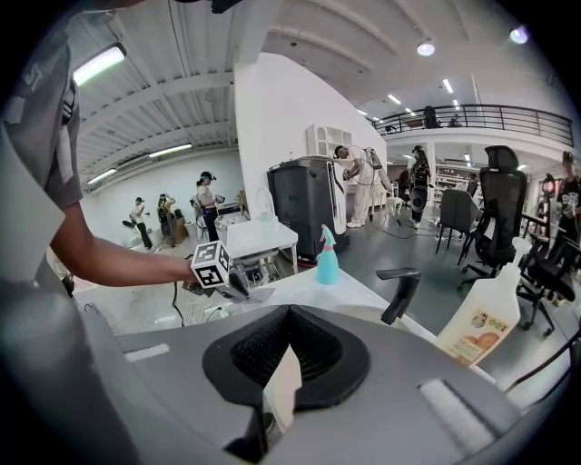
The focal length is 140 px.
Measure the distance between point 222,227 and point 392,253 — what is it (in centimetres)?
219.0

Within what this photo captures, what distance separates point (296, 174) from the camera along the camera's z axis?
3.825 feet

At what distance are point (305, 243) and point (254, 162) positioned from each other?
105.0cm

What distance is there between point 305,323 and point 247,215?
73.15 inches

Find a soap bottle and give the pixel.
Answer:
(481, 332)

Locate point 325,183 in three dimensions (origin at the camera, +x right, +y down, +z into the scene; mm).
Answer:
(325, -503, 1227)

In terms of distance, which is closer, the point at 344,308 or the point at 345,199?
the point at 344,308

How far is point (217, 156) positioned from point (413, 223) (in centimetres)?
547.8

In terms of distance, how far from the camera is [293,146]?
2.13 metres

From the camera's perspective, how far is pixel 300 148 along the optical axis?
2210 mm

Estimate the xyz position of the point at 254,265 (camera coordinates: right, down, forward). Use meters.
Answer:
(-0.430, 0.348, 1.582)

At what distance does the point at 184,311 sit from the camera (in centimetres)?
122.0

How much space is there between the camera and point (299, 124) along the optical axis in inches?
78.94

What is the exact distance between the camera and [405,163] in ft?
14.65

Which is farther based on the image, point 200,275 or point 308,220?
point 308,220

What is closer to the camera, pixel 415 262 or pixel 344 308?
pixel 344 308

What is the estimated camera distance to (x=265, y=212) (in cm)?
139.3

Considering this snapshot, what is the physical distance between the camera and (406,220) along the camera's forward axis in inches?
101.33
